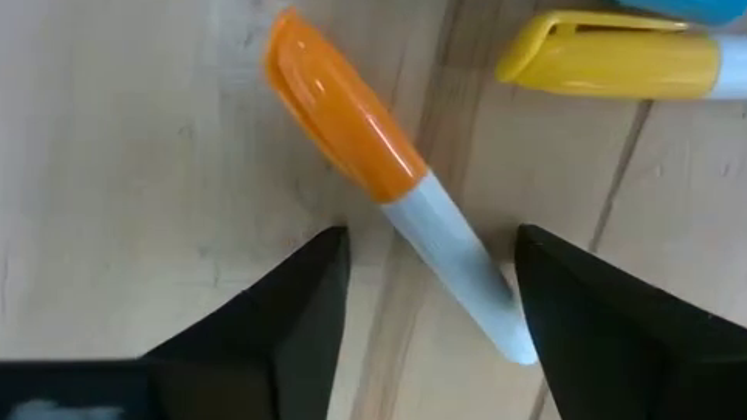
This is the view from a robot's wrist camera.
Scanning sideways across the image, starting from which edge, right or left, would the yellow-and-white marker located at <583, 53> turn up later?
Left.
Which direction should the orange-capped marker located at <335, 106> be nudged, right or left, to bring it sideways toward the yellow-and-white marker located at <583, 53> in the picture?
Right.
